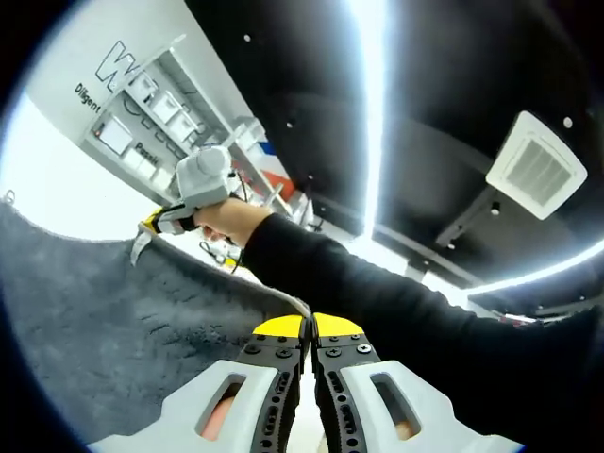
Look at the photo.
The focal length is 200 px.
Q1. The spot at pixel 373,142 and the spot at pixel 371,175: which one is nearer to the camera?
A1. the spot at pixel 373,142

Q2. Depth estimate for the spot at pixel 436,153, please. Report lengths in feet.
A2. ~6.7 ft

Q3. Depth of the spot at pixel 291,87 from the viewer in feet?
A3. ~7.6 ft

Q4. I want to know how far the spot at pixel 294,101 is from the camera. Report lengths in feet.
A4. ~8.4 ft

